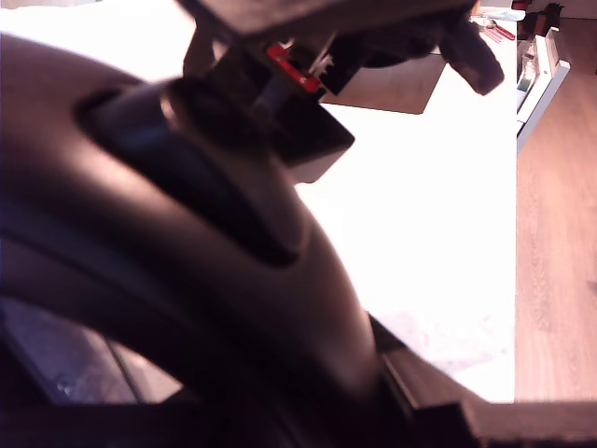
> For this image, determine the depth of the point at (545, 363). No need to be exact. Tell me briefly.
About 1307mm from the camera.
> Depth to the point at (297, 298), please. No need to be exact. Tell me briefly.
65mm or so.
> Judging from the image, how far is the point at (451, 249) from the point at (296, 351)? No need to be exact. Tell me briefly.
About 354mm.
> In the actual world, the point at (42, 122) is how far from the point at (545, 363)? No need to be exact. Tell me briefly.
About 1524mm.
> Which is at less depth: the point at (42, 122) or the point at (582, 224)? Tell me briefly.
Should be the point at (42, 122).
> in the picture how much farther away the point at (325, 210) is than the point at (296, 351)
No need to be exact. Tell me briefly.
It's 384mm farther away.
